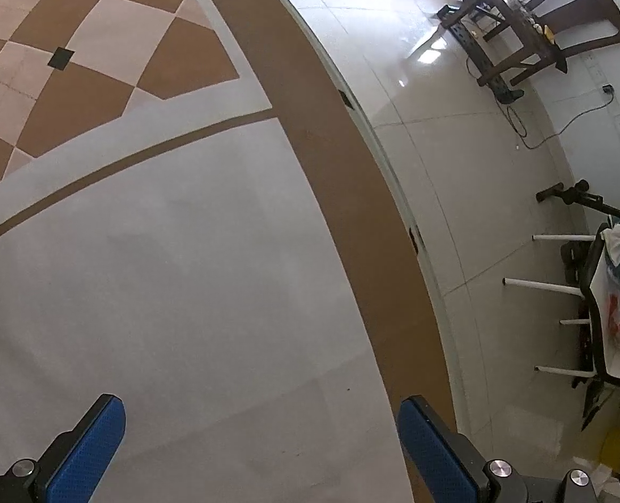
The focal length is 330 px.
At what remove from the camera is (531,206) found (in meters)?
1.329

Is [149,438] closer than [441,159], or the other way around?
[149,438]

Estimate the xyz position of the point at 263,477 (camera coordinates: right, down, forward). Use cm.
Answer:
(-1.7, 9.3, 11.2)

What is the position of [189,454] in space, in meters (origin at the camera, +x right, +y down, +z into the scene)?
(-0.046, 0.079, 0.104)

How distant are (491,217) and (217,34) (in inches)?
52.24

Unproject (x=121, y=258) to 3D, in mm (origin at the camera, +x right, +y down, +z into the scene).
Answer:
(-68, 1, 106)

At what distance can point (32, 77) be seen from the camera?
9.8 centimetres

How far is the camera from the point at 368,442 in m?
0.130

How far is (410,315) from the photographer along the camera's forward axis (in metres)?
0.143

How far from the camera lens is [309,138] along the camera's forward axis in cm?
13.7

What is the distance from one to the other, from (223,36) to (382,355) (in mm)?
166

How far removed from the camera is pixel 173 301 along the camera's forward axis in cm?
11.1

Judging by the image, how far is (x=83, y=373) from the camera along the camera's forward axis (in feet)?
0.312

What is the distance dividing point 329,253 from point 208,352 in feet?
0.200

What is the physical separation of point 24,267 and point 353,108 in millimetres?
159

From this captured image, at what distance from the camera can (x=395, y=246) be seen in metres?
0.143

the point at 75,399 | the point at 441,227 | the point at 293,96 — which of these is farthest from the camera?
the point at 441,227

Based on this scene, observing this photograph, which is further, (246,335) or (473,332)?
(473,332)

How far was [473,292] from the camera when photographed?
1.116 m

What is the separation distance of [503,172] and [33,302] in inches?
62.50

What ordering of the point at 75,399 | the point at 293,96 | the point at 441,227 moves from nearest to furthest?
the point at 75,399
the point at 293,96
the point at 441,227

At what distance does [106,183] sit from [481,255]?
128.1 cm

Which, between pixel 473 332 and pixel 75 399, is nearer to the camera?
pixel 75 399
